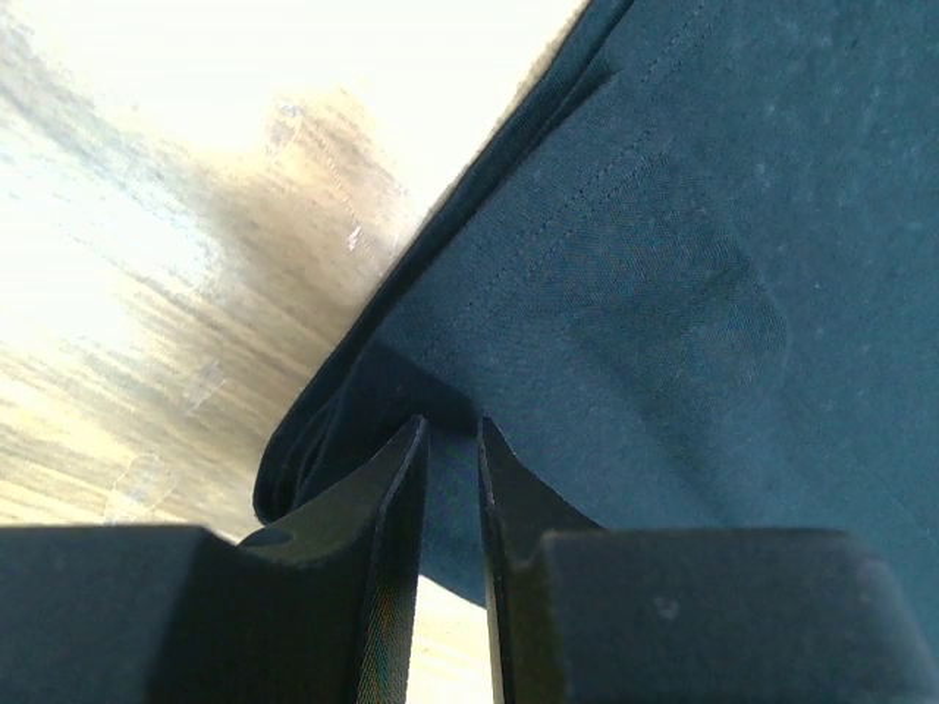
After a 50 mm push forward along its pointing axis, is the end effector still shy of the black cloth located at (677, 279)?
No
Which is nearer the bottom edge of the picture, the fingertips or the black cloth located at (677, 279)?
The fingertips
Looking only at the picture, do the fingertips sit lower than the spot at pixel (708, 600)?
No
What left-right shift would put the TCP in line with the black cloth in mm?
right 63
